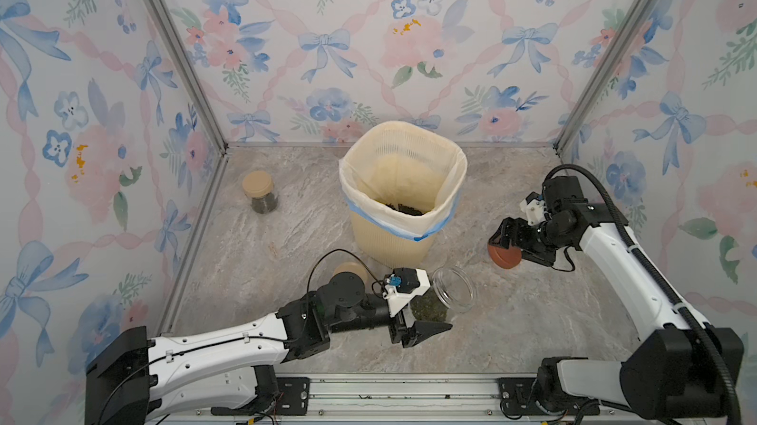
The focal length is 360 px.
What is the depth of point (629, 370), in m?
0.455
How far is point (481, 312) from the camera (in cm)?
87.5
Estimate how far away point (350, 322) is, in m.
0.552
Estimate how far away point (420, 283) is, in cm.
54.8
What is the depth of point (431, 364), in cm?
80.3
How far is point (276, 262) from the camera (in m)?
0.958
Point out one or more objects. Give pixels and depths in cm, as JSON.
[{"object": "translucent bin liner blue band", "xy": [403, 184], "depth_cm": 99.7}]
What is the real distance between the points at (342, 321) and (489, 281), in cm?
51.5
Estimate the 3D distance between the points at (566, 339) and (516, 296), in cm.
13.9
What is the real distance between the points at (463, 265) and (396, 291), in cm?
46.0
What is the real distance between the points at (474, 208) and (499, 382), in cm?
47.0
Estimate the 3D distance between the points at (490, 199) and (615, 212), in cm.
55.0
